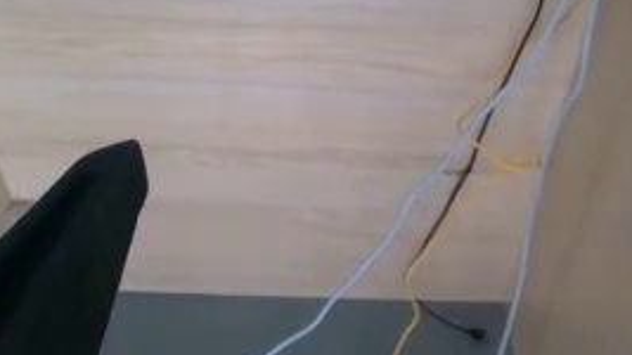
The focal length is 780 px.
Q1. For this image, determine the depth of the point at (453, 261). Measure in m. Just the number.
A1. 1.156

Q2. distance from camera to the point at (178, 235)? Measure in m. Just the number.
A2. 1.162

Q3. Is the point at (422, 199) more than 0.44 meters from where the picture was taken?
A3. Yes.

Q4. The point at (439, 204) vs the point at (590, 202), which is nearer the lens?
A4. point at (590, 202)

